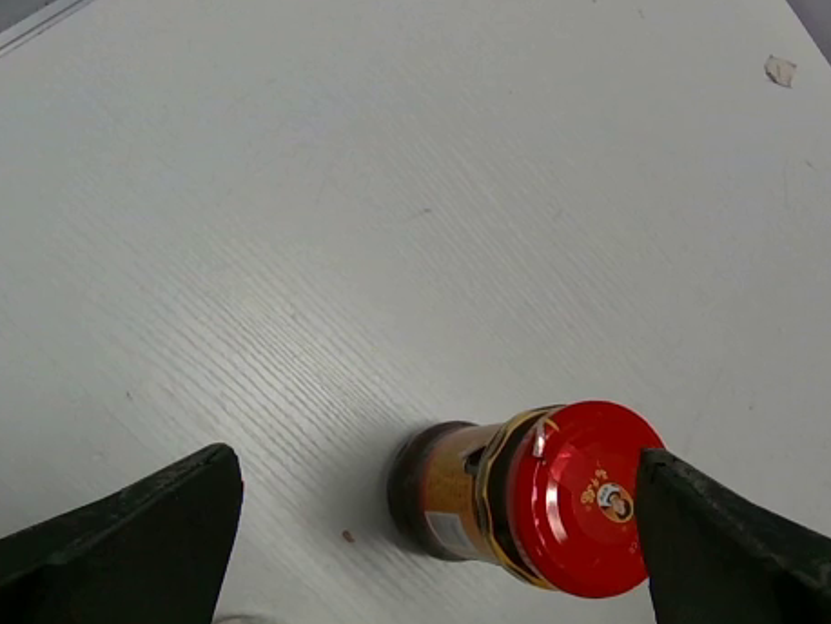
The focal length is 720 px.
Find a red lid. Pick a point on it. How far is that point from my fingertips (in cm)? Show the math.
Where the fingertips would meet: at (434, 462), depth ≈ 14.9 cm
Red lid: at (576, 461), depth ≈ 23.1 cm
Forward = object depth − fingertip depth = 23.1 − 14.9 = 8.2 cm
Right of the fingertips ≈ 4.3 cm
Down from the fingertips ≈ 0.9 cm
Total distance = √(forward² + right² + down²) = √(8.2² + 4.3² + 0.9²) = 9.3 cm
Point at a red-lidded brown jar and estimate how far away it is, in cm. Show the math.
Position in the image: (528, 494)
Edges: (511, 571), (531, 411)
Apparent size = √((531 − 511)² + (571 − 411)²) = 161 px
Actual size ≈ 5.5 cm
Depth = focal length × actual size ÷ apparent size = 720 × 5.5 ÷ 161 = 24.6 cm
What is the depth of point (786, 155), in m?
0.495
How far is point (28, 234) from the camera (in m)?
0.292
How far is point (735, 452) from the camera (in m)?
0.444
